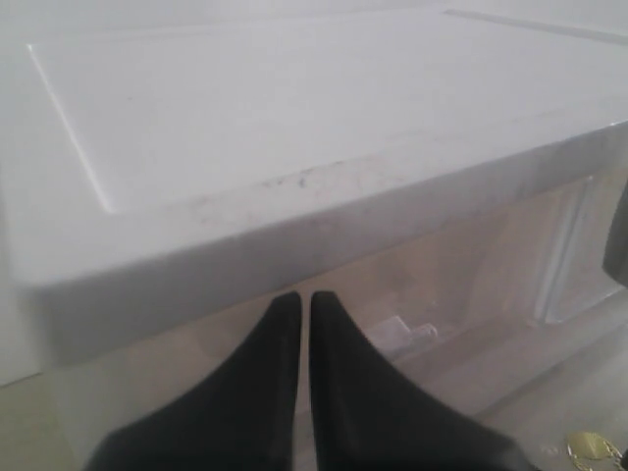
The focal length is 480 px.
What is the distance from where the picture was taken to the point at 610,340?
1.074 feet

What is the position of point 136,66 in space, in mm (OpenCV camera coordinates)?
(-87, -73, 242)

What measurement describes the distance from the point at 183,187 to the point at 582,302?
17.5cm

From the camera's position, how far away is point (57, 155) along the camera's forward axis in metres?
0.13

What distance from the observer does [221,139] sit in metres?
0.16

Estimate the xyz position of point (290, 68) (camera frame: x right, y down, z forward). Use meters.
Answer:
(-0.011, -0.073, 0.244)

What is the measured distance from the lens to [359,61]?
0.26m

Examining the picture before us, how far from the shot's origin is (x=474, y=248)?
15.8 centimetres

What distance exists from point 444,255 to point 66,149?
0.381 feet

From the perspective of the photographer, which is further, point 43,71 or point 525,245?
point 43,71

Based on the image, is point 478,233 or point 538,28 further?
point 538,28

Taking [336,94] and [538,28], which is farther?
[538,28]

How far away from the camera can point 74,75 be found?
0.742 feet

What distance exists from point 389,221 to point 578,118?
0.273 ft

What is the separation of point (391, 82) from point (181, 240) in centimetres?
15.7

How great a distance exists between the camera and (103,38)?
0.946 ft

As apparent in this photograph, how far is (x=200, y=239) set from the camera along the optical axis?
3.72 inches

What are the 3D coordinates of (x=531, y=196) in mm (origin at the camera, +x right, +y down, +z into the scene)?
(64, -5, 141)

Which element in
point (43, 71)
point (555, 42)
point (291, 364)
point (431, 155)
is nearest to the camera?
point (291, 364)

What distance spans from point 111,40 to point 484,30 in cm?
23.4

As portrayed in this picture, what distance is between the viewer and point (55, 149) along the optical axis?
0.14 meters

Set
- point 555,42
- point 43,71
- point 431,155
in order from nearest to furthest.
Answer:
point 431,155 < point 43,71 < point 555,42

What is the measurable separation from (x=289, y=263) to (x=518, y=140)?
0.257 ft
